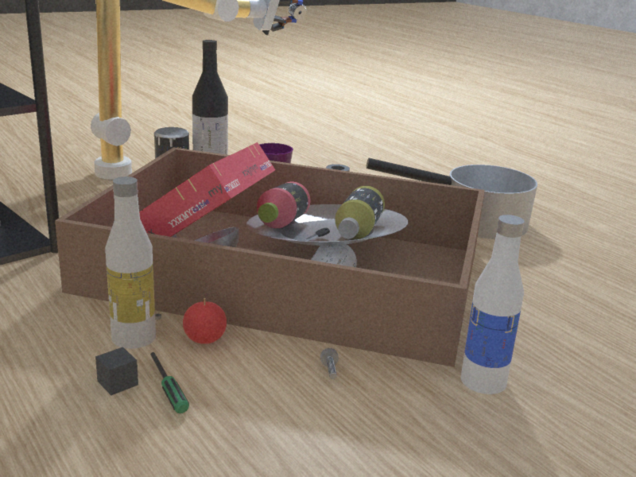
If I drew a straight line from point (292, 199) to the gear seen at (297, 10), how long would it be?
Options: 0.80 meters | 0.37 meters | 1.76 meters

0.80 meters

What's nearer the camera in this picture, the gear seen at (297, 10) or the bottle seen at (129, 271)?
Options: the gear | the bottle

the bottle

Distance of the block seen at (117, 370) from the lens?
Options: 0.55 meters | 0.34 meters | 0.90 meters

0.90 meters

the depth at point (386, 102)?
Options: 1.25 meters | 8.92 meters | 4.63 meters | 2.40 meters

2.40 meters

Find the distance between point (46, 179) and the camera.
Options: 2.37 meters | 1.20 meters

1.20 meters

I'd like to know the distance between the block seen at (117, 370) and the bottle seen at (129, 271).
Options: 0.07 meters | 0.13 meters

0.13 meters

